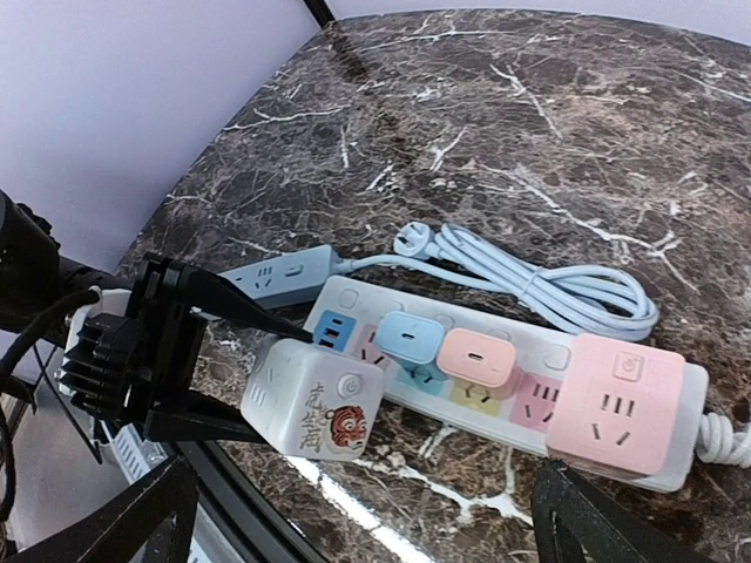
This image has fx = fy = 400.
Rotating the image by a full turn, which half holds the white power strip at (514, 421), right or left?
right
To grab the white power strip, should the gripper move toward the right or left side of the image?
right
